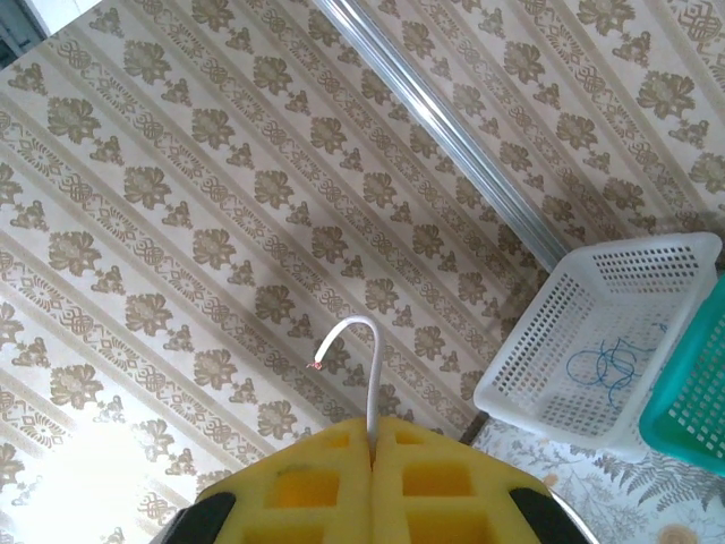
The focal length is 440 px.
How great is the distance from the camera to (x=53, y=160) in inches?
24.90

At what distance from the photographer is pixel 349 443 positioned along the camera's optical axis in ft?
0.260

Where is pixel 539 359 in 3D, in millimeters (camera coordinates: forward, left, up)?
(751, -297, -150)

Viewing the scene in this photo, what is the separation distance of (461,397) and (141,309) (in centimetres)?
59.8

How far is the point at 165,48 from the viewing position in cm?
69.1

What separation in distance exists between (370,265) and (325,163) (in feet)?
0.653

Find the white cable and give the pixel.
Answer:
[373, 385]

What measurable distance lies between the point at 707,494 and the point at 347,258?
578 mm

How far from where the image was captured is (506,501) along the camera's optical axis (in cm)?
5.9

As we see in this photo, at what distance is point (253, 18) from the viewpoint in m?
0.742

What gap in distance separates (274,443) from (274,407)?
0.199 ft

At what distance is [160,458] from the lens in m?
0.679

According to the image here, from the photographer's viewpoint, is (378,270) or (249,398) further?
(378,270)

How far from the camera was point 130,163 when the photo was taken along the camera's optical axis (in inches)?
26.41

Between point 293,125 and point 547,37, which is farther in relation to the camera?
point 293,125

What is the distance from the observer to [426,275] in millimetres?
848

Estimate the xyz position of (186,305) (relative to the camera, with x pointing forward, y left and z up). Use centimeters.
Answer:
(69.8, 28.4, -5.3)
